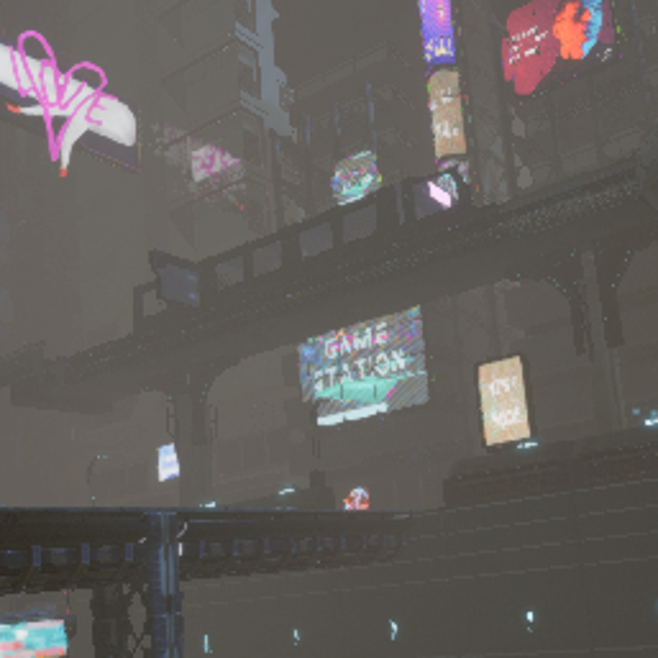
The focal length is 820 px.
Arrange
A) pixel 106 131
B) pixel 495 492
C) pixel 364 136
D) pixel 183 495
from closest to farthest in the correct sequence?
pixel 495 492, pixel 183 495, pixel 364 136, pixel 106 131

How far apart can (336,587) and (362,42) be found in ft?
123

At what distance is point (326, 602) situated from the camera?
3669 centimetres

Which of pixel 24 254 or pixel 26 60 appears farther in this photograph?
pixel 24 254

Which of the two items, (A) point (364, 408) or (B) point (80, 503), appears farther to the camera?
(B) point (80, 503)

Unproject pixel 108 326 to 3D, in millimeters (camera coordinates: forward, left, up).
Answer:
(77423, 18449, -367)

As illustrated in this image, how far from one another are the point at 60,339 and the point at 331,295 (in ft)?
168

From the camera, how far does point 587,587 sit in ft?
94.8

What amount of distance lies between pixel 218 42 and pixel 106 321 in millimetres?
25255

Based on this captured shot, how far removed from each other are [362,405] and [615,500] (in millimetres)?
23762

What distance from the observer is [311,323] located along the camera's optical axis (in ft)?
148

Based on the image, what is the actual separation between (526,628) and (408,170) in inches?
1302

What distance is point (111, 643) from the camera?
25296 millimetres

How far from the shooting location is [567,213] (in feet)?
110

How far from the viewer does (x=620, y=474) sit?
95.9 feet

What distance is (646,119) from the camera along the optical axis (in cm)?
4075

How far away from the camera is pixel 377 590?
35.0 metres

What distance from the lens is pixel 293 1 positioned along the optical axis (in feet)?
205

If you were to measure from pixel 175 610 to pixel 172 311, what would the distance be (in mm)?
25412

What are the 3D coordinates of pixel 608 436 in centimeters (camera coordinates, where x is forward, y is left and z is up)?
(3032, -1088, -417)

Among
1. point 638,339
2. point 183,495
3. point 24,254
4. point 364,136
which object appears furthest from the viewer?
point 24,254

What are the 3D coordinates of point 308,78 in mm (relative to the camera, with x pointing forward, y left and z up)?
(61326, 802, 17014)

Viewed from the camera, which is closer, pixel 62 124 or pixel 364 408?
pixel 364 408
